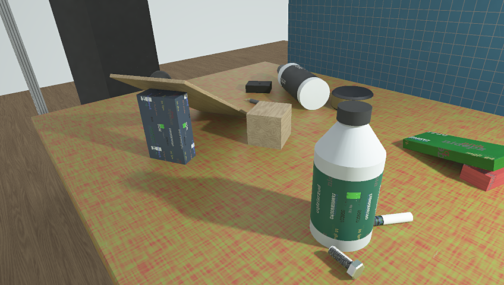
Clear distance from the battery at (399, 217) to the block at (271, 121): 19.8 cm
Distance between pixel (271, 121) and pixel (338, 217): 22.9 cm
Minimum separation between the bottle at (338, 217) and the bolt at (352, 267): 0.4 cm
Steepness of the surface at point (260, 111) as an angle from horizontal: 0 deg
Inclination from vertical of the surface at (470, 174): 0 deg
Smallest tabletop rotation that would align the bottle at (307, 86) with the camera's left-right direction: 77 deg
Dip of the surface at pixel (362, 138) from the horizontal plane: 55 deg
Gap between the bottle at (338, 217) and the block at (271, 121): 16.1 cm
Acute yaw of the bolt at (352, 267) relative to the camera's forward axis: 33 deg
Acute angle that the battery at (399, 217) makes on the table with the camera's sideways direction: 7 deg
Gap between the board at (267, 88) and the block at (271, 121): 21.0 cm
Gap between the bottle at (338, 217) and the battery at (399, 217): 0.4 cm
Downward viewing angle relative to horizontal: 28 deg
